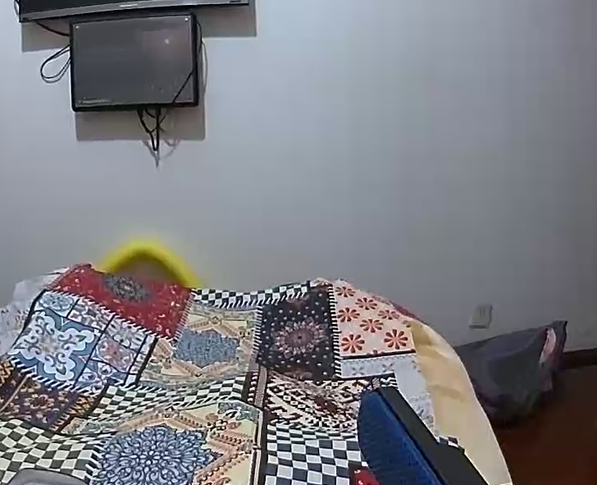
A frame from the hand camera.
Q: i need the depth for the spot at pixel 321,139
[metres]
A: around 1.59 metres
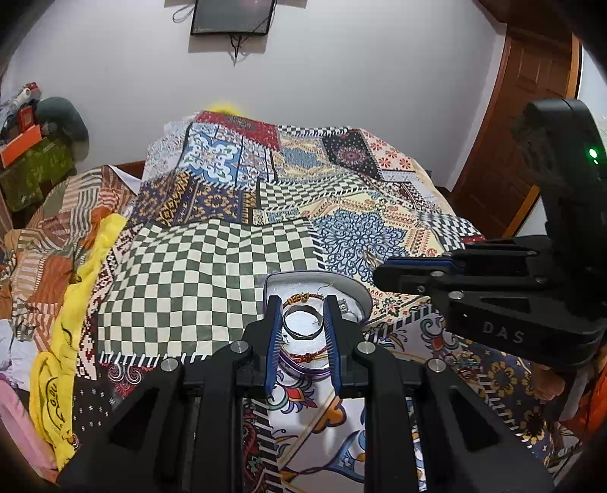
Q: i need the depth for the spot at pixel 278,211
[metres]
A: around 0.37 metres
